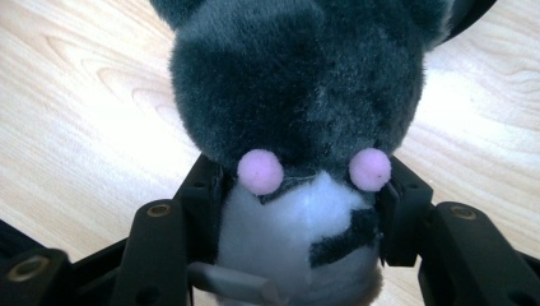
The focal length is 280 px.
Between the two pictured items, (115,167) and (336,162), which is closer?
(336,162)

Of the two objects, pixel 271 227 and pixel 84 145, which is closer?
pixel 271 227

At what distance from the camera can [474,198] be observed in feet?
0.636

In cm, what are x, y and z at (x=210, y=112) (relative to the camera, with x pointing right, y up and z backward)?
(-1.5, 1.0, -7.1)

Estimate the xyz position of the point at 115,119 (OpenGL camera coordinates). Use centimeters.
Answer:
(-11.4, 2.5, -20.4)

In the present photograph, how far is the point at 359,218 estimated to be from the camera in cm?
7.7

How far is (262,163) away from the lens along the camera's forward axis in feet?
0.229

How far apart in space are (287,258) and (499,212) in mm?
200

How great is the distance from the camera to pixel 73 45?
0.202 meters

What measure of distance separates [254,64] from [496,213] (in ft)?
0.713

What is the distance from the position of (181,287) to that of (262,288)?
24mm

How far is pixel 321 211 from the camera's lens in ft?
0.239

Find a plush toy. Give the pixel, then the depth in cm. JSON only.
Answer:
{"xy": [297, 121], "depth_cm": 6.9}

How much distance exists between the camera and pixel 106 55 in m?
0.201

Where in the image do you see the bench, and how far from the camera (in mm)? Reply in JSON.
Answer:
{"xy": [77, 121], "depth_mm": 206}

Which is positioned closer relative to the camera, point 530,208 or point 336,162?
point 336,162

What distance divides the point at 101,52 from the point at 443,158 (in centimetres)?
25.8

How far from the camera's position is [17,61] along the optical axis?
0.206m

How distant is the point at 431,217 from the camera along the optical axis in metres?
0.073
